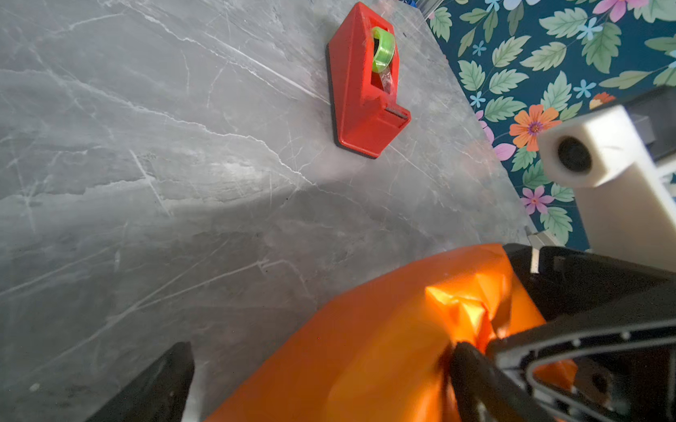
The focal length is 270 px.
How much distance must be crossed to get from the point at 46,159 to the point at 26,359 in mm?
101

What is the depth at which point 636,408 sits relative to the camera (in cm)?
12.0

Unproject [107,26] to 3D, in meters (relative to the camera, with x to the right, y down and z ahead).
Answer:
(-0.177, -0.133, 0.196)

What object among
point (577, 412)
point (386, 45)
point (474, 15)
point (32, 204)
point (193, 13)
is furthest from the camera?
point (474, 15)

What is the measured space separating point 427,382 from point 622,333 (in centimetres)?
7.9

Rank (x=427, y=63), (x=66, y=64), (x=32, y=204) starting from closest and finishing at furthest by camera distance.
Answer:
1. (x=32, y=204)
2. (x=66, y=64)
3. (x=427, y=63)

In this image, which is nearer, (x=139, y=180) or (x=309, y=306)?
(x=139, y=180)

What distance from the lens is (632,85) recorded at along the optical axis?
48.9 centimetres

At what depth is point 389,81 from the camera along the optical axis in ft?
0.997

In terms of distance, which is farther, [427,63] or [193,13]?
[427,63]

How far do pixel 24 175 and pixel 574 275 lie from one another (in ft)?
1.036

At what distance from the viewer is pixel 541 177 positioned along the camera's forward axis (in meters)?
0.605

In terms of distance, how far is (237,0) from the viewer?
0.948 feet

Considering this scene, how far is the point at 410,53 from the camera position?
20.12 inches

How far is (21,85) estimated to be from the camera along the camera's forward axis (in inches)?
6.08

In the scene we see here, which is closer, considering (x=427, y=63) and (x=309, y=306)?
(x=309, y=306)

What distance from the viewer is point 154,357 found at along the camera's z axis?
152mm

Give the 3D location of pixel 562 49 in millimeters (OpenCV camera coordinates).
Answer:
(429, -289, 537)

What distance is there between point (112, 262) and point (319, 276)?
14.3 cm

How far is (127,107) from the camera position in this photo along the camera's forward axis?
18.6 cm

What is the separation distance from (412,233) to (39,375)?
1.026ft

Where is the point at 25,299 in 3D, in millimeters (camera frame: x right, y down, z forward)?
(-156, 42, 129)
